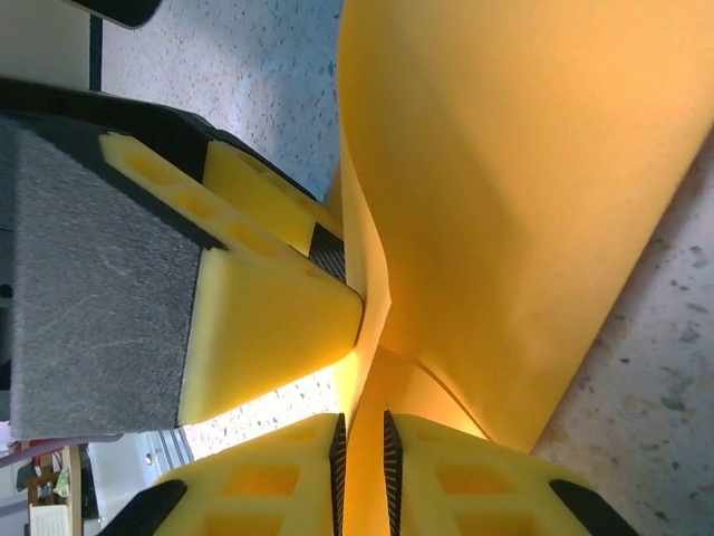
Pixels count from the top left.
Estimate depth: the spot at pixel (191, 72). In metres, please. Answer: 0.26 m.
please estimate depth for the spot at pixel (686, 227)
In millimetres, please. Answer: 68 mm.
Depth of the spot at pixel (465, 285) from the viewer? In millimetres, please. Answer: 102 mm.
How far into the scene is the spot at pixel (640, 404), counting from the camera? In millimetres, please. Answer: 74 mm.
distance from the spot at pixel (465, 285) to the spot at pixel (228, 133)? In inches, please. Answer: 4 in.
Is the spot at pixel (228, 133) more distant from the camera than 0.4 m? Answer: No.
